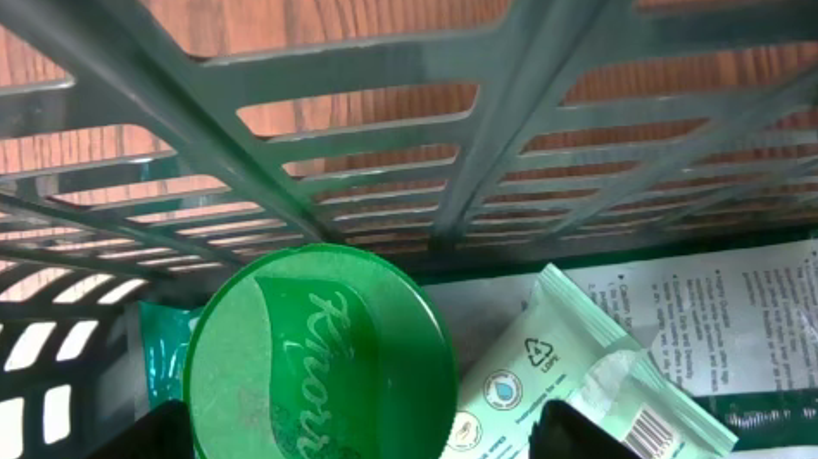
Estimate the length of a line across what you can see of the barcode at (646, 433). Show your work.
Physical size ≈ 1.6 cm
Opposite edges: (634, 424), (669, 452)
Size in the image = √((669 − 634)² + (452 − 424)²) = 45 px
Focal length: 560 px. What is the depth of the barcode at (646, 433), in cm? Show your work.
Distance = focal length × physical size / size in the image = 560 × 1.6 / 45 = 19.9 cm
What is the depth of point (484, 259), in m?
0.20
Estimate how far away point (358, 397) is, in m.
0.13
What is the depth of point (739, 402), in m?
0.20
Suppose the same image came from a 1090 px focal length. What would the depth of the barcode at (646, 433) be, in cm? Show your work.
Distance = focal length × physical size / size in the image = 1090 × 1.6 / 45 = 38.8 cm
